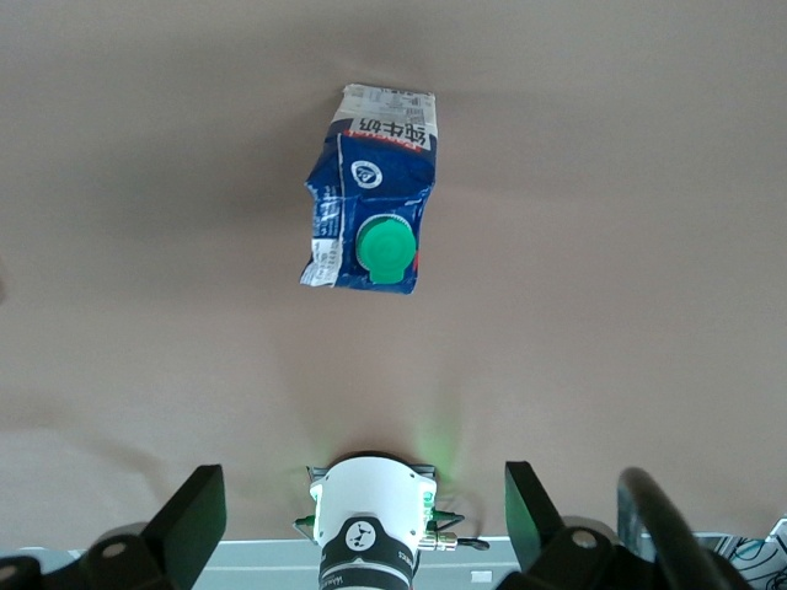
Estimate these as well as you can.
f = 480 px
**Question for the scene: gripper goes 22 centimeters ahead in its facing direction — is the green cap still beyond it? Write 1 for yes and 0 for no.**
0

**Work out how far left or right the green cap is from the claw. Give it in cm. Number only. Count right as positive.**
+0.7

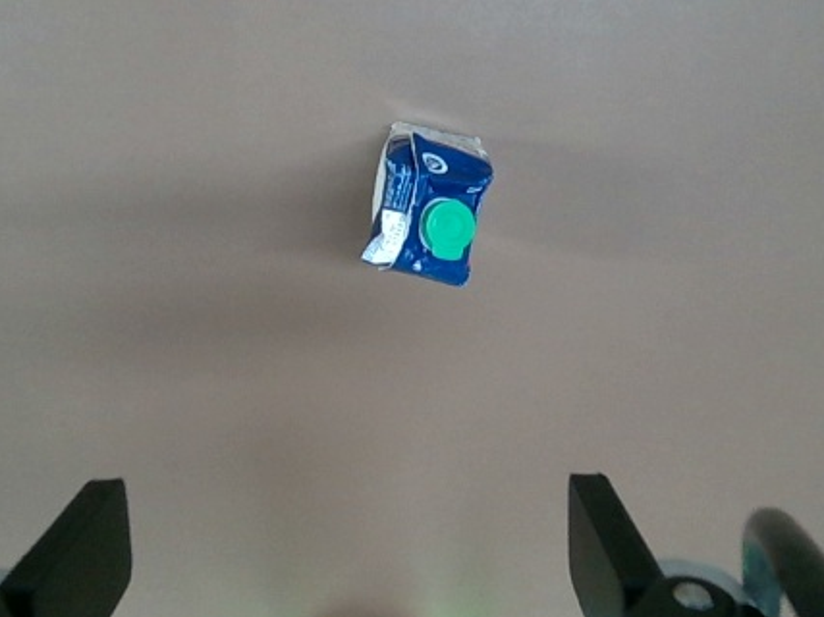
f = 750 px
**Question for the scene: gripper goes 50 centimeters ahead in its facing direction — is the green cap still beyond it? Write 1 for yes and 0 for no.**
0

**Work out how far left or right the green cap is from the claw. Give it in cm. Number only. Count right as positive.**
+4.2

